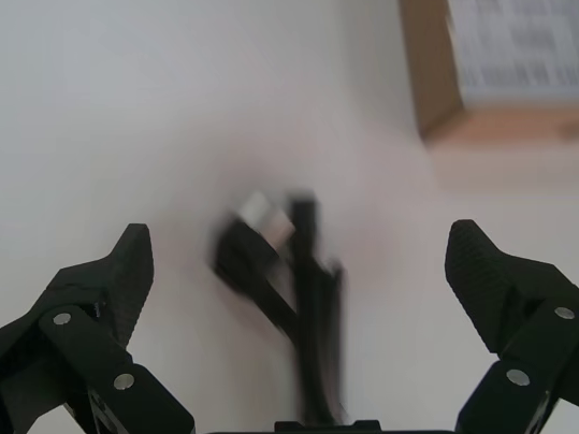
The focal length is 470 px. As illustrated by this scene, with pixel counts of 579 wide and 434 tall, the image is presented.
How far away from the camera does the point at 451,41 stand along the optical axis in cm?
24.5

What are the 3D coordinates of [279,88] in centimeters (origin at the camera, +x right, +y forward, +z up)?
(-0.6, 28.2, 7.7)

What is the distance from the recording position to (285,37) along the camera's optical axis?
0.29m

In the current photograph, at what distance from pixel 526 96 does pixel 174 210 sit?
22.5 centimetres

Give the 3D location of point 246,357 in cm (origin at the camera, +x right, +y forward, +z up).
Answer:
(-2.3, 24.7, -7.4)

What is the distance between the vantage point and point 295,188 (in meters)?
0.27

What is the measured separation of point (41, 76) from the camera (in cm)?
26.4

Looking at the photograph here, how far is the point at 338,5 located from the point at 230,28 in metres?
0.07

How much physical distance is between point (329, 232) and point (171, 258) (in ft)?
0.29

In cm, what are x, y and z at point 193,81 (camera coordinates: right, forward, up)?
(-5.7, 27.7, 8.1)

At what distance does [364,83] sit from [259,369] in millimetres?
179

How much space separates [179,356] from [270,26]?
20.3 cm

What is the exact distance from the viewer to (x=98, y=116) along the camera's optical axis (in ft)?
0.87

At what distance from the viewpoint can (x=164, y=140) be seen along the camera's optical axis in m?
0.27

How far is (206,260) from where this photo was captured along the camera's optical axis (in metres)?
0.25

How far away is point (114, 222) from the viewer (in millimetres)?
253

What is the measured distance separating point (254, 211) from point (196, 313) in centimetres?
6.4

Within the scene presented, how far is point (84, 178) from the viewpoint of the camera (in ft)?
0.84
